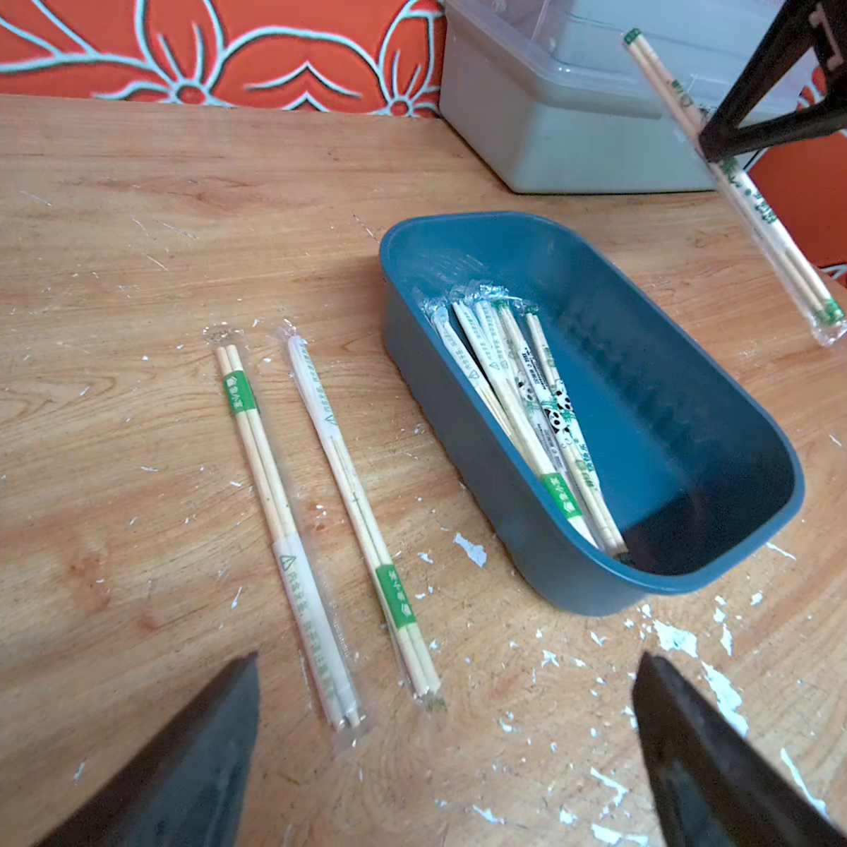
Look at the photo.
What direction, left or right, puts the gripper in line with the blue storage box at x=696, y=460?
right
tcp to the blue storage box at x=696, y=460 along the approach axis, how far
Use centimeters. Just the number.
18.8
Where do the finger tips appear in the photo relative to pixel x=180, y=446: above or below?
below
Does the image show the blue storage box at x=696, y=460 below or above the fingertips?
above
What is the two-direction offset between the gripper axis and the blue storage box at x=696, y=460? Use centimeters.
right by 16.0, down by 7.0
